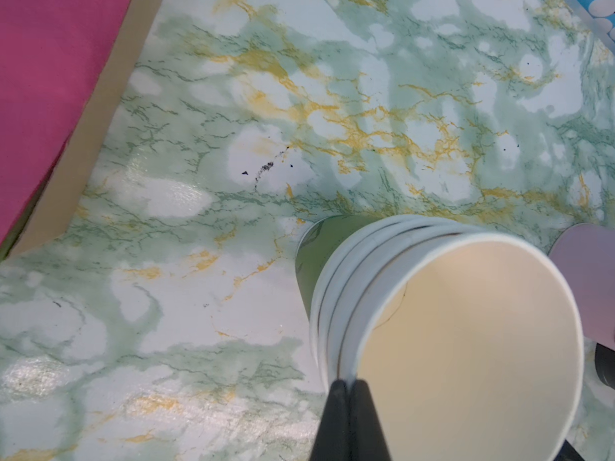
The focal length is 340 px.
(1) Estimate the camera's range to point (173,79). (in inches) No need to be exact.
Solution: 8
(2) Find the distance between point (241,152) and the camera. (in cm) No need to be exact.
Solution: 23
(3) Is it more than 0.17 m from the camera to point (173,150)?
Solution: yep
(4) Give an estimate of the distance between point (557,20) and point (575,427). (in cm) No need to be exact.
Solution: 41
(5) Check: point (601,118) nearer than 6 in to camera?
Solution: nope
